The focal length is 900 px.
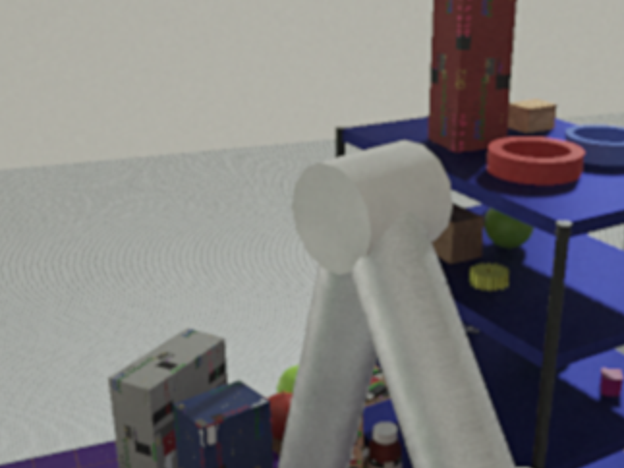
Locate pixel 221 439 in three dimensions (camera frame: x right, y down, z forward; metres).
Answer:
(-0.103, 0.236, 1.034)

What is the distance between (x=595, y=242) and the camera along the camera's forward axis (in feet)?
3.82

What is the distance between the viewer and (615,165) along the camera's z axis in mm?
997

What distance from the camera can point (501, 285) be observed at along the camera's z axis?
1028 mm

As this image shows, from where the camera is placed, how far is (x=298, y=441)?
769 mm

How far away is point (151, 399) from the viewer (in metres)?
1.04

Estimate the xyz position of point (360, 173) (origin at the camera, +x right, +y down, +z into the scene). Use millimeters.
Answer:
(34, -41, 628)

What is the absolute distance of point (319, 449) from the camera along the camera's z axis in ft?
2.50

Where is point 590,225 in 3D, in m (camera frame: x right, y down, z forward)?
(0.264, -0.008, 0.841)

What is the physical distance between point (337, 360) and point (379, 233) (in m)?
0.14

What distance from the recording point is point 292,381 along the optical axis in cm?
131.1

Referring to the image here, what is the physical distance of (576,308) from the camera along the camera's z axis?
97.6 cm

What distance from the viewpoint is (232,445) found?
3.436 feet
